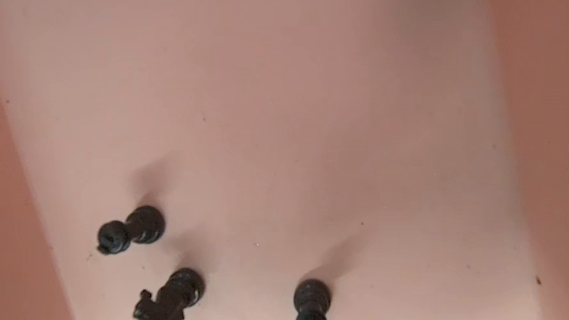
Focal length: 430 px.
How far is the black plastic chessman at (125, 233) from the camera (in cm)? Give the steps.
True size ≈ 2.5 cm
Opposite edges: (97, 248), (162, 216)
Apparent size = √((162 − 97)² + (248 − 216)²) = 72 px
Distance = focal length × true size ÷ apparent size = 430 × 2.5 ÷ 72 = 14.9 cm
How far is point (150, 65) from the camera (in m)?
0.15
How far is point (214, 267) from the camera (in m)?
0.16
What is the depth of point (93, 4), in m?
0.15
